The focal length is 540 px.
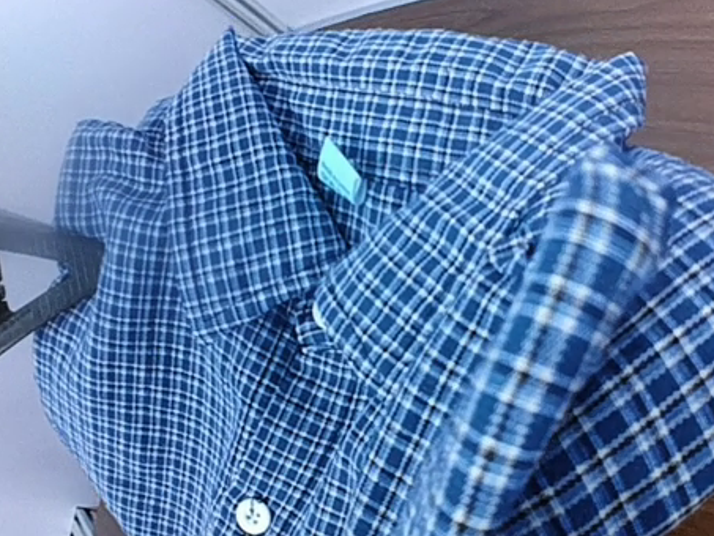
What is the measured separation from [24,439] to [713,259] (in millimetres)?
736

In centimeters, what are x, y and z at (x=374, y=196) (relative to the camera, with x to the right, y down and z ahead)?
(0.5, -2.2, 16.4)

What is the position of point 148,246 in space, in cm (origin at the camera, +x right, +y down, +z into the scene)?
(-7.3, -0.8, 17.8)

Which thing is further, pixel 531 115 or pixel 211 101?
pixel 211 101

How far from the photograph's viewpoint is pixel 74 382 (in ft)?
0.62

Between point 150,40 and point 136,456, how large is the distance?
0.60 meters

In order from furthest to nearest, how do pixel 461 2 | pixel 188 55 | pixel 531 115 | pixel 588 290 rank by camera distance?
pixel 188 55
pixel 461 2
pixel 531 115
pixel 588 290

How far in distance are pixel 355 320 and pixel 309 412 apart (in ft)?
0.15

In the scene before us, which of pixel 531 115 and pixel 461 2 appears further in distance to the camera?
pixel 461 2

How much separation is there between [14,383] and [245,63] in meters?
0.58

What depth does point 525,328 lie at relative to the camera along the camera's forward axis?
0.07 m

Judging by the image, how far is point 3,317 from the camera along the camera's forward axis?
18.1 centimetres

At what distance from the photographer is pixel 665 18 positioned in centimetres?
30.0

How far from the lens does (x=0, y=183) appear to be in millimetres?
528

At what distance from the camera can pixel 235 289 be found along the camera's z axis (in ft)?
0.56

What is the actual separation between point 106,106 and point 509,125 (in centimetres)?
61.0

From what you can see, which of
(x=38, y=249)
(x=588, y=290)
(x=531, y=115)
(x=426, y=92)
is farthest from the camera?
(x=38, y=249)

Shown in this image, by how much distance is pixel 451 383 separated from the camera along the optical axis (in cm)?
10.1

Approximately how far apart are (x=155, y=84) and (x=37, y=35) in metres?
0.17

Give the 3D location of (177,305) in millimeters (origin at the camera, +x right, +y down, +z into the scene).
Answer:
(-65, 13, 185)

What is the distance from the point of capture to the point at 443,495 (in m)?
0.07

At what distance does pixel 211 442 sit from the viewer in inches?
7.09
